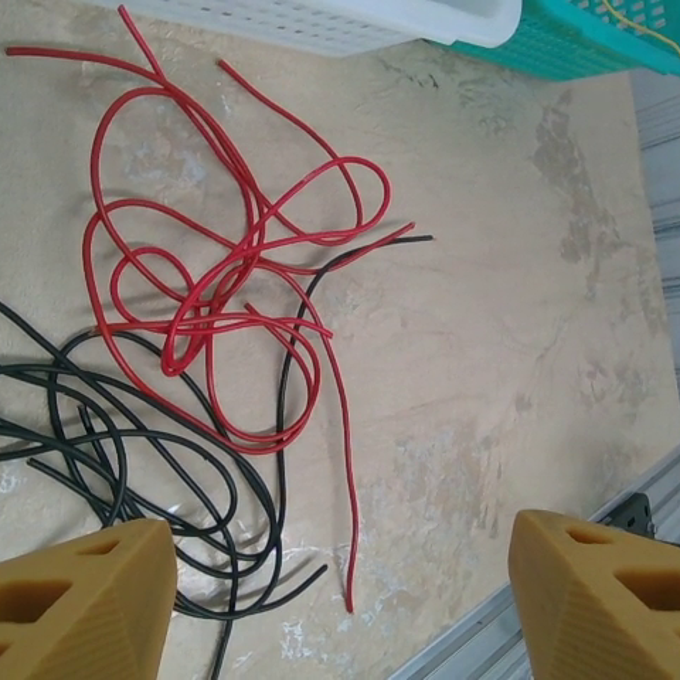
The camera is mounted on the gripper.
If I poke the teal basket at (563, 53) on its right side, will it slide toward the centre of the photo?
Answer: Yes.
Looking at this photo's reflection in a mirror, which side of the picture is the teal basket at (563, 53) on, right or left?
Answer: Left.
